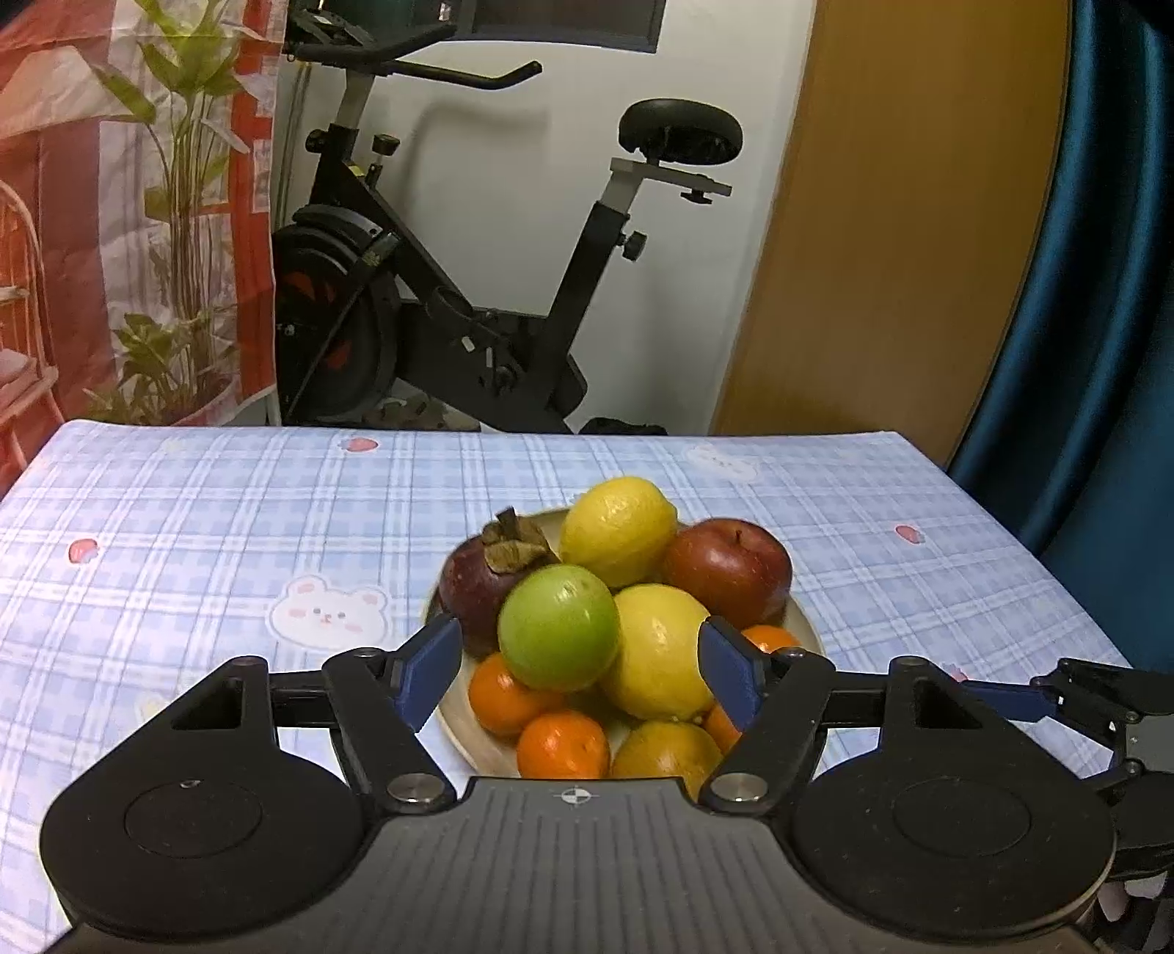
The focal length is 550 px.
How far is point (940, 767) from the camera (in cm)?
5.3
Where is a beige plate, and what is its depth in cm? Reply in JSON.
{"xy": [491, 756], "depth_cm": 19.4}
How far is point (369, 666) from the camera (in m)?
0.095
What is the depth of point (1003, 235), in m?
0.416
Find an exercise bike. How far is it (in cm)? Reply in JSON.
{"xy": [348, 332], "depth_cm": 104.4}
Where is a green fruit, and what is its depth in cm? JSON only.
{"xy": [560, 621], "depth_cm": 18.3}
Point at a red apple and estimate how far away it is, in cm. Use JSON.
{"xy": [723, 561], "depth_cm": 24.6}
